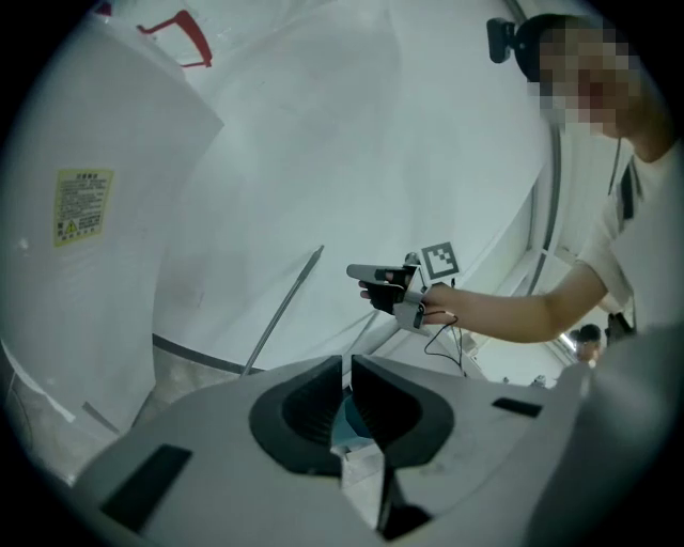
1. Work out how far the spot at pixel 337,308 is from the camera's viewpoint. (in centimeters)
61.4 cm.
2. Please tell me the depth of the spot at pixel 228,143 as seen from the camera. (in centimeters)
25.4 cm.
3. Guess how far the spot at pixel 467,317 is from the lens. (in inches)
8.6 in.
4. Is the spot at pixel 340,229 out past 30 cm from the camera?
Yep.
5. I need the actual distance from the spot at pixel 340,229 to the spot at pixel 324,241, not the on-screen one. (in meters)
0.060 m.
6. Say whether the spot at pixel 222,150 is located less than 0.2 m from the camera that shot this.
Nope.
